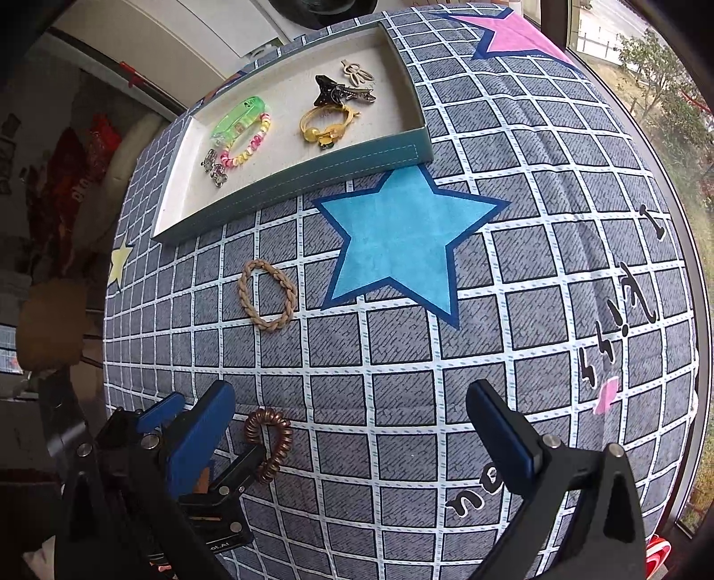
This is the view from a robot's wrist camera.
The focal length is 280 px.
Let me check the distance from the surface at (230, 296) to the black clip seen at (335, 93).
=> 7.9in
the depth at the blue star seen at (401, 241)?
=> 6.6in
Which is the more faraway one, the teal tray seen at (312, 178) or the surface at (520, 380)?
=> the teal tray seen at (312, 178)
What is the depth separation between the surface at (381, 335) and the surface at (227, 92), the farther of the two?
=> 3.5in
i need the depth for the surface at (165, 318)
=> 10.1in
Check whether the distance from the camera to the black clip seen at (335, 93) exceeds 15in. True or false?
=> false
